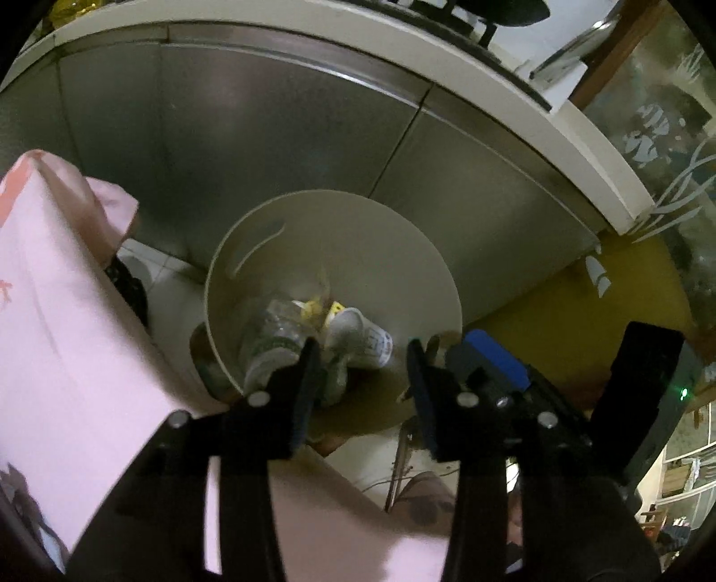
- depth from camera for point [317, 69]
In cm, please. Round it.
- 23 centimeters.
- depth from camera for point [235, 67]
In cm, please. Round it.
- 23 centimeters.
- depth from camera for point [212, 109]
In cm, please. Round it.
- 28 centimeters.
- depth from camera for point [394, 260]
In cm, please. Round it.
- 27 centimeters.
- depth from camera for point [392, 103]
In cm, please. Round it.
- 26 centimeters.
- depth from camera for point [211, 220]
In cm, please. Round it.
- 49 centimeters.
